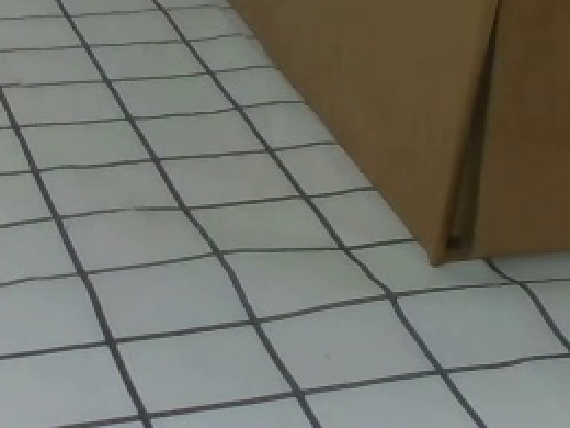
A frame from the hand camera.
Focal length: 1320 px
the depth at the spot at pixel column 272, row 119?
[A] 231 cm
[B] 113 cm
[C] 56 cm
[C] 56 cm
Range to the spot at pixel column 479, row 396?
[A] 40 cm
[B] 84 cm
[A] 40 cm
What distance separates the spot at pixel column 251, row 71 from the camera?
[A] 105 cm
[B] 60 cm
[B] 60 cm
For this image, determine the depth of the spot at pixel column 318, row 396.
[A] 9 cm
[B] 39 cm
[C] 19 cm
[B] 39 cm
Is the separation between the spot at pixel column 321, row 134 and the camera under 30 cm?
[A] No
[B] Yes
[A] No
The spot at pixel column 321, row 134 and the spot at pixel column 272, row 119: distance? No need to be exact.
2 cm
